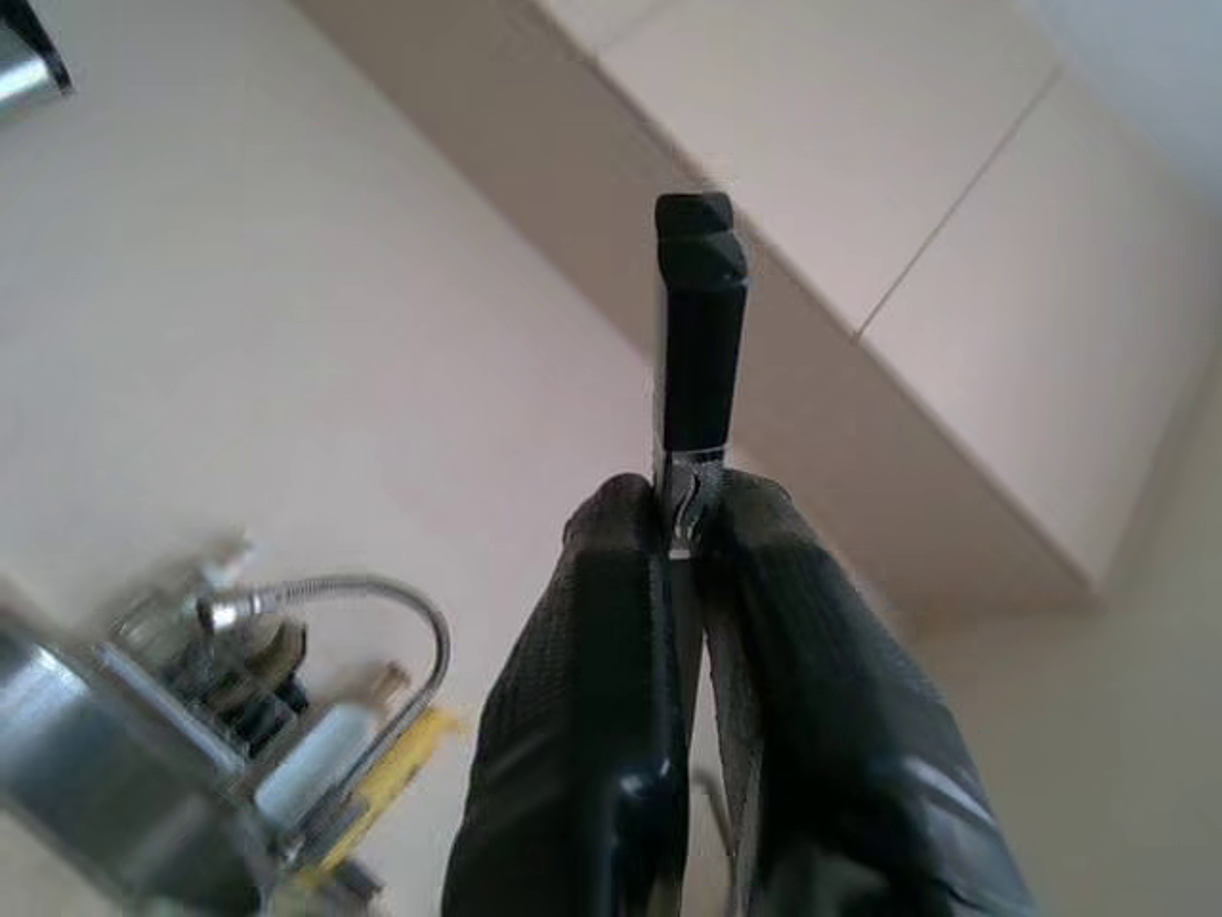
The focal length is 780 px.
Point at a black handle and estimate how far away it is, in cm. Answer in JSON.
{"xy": [699, 323], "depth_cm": 7.6}
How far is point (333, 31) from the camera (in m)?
1.014
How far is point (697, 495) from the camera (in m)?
0.087
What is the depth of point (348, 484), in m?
0.917
